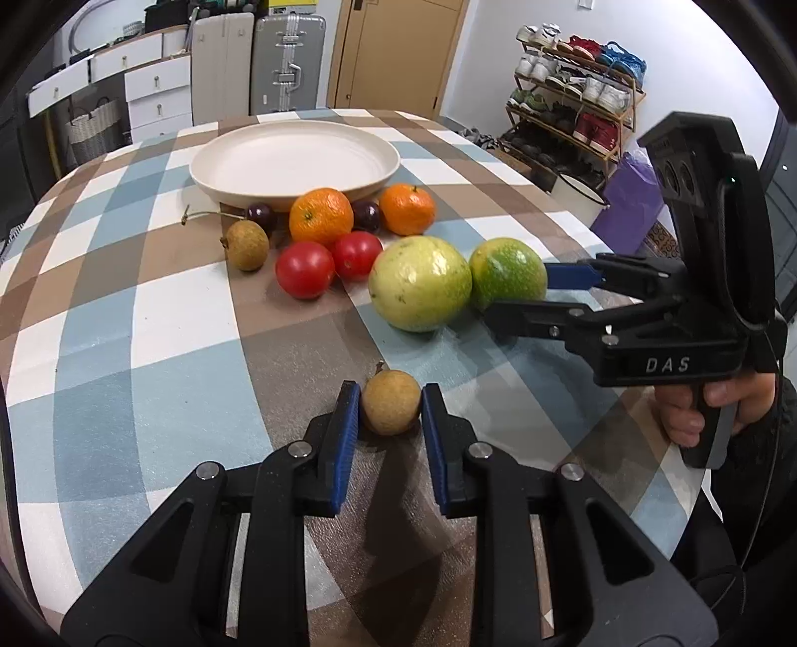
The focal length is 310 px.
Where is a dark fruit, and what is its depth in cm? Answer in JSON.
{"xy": [261, 214], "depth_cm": 23.1}
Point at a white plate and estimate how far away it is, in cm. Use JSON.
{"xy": [275, 162], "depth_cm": 33.2}
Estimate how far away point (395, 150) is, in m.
0.34
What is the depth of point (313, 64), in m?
1.31
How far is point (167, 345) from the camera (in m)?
0.17
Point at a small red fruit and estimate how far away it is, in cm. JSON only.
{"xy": [355, 252], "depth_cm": 21.3}
